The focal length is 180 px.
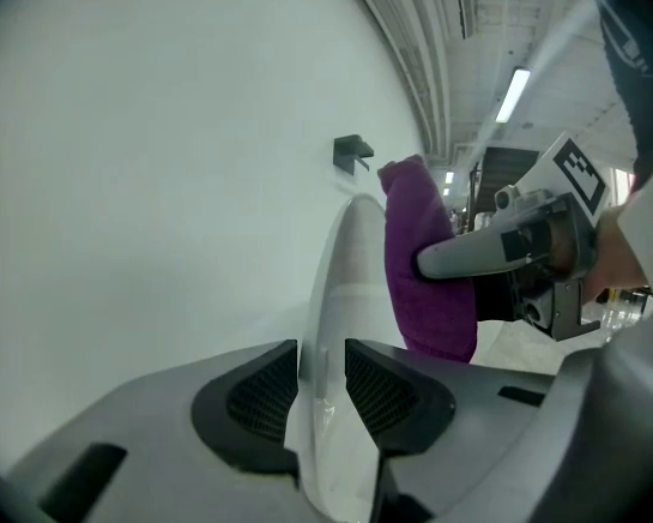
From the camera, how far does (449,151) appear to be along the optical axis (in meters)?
2.938

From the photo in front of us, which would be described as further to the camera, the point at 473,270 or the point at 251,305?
the point at 251,305

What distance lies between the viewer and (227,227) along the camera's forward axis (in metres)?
0.325

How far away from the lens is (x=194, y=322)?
288mm

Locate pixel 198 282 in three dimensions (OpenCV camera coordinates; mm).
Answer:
(-235, 41, 290)

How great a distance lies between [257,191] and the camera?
1.212ft

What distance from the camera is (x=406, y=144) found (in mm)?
1569

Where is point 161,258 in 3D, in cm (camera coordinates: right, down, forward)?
(-26.9, -0.2, 23.2)

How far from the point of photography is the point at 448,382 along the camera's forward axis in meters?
0.051

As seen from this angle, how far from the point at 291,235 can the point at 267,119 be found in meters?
0.302

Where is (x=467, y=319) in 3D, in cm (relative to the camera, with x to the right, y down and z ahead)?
(10.0, 4.2, 10.8)

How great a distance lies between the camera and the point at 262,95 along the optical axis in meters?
0.321

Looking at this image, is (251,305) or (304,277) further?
(304,277)

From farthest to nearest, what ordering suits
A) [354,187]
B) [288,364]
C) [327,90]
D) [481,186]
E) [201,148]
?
1. [481,186]
2. [354,187]
3. [327,90]
4. [201,148]
5. [288,364]

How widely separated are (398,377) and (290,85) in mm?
634

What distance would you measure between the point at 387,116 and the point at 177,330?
1.566m

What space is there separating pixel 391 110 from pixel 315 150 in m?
1.154

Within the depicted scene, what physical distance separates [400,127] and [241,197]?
1707 millimetres

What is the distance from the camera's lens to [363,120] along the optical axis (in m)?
0.747

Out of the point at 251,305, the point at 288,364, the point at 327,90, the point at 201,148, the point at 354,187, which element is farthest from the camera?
the point at 354,187

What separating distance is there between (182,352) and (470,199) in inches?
222.43

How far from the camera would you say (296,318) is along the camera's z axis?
1.762 feet
